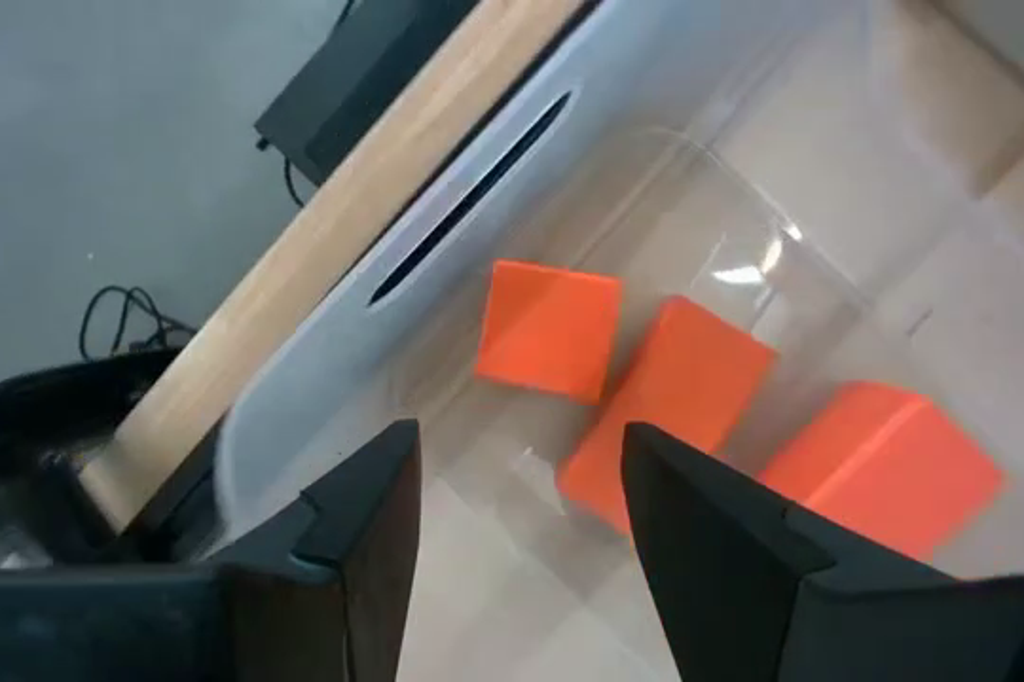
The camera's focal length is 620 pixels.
Q: Jaw opening for the small red-orange cube at pixel x=550, y=305, in centimetres? No need to be exact.
A: I'd put it at 3 cm.
Q: What's the range from the camera to the small red-orange cube at pixel x=550, y=305, in centimetres? No need to be exact.
A: 14 cm or so.
